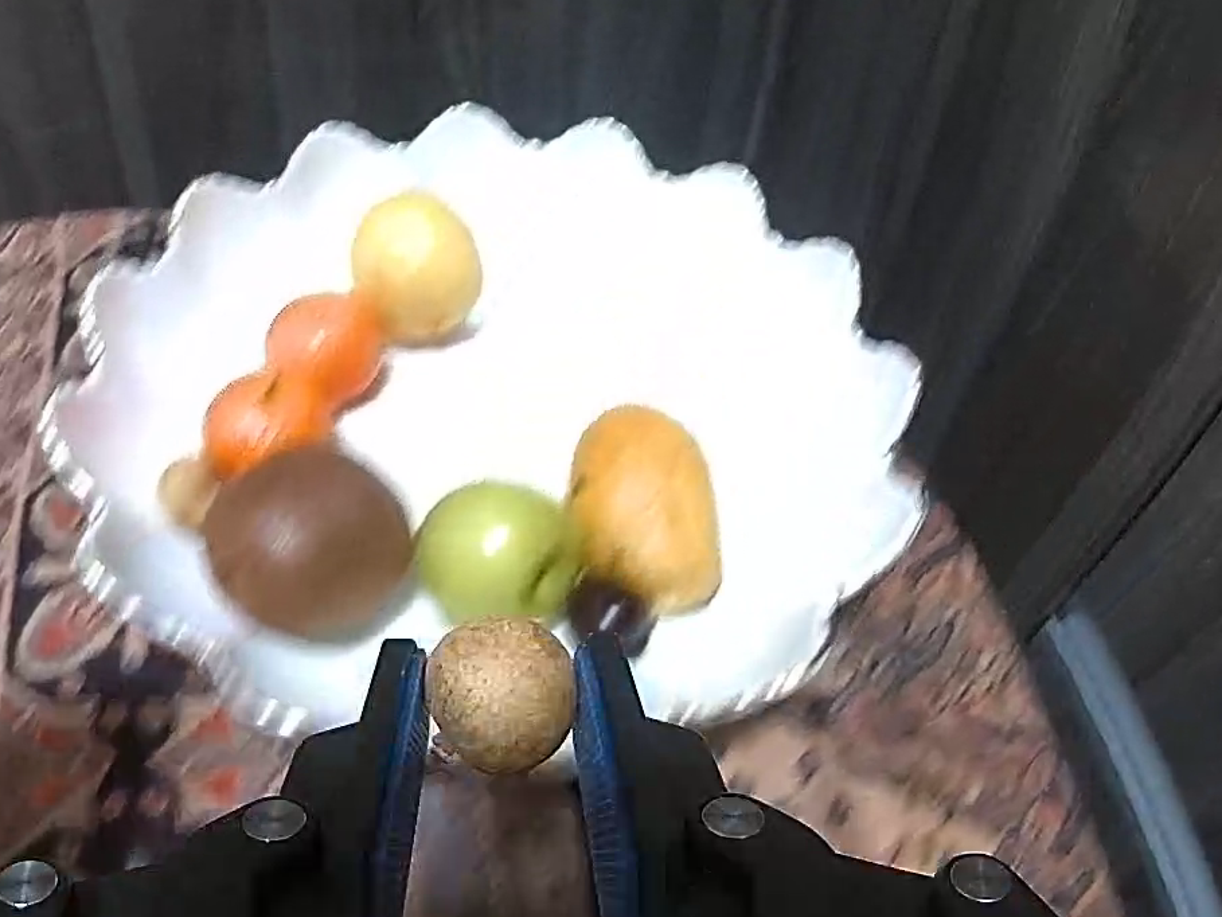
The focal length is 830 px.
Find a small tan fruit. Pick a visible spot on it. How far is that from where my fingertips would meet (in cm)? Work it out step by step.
Where the fingertips would meet: at (503, 674), depth ≈ 12.9 cm
Small tan fruit: at (500, 695), depth ≈ 10.9 cm
Forward = object depth - fingertip depth = 10.9 - 12.9 = -2.0 cm
Right of the fingertips ≈ 0.0 cm
Down from the fingertips ≈ -0.3 cm
Total distance = √(forward² + right² + down²) = √((-2.0)² + 0.0² + (-0.3)²) = 2.0 cm
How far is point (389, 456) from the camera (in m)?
0.31
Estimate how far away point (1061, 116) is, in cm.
27.9
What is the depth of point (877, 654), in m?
0.25
